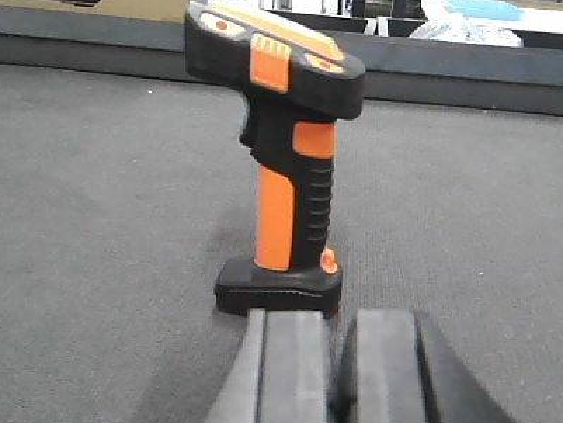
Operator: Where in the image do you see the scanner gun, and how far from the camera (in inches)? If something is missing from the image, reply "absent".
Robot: (285, 160), 15.7 in
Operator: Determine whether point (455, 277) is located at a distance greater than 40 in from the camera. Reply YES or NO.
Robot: NO.
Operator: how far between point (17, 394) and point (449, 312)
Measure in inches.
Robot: It's about 9.9 in.
